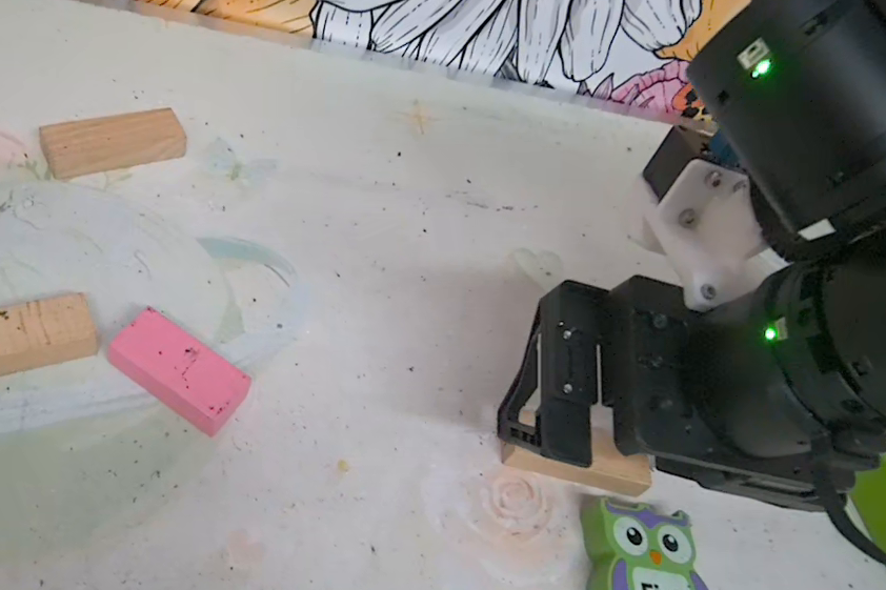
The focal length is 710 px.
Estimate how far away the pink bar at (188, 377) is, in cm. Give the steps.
Real size ≈ 6.2 cm
Endpoints: (122, 329), (234, 410)
Size in pixels = √((234 − 122)² + (410 − 329)²) = 138 px
Distance = focal length × real size ÷ size in pixels = 710 × 6.2 ÷ 138 = 31.9 cm
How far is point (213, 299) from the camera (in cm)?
36.6
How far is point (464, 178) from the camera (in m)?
0.475
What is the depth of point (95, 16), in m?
0.466
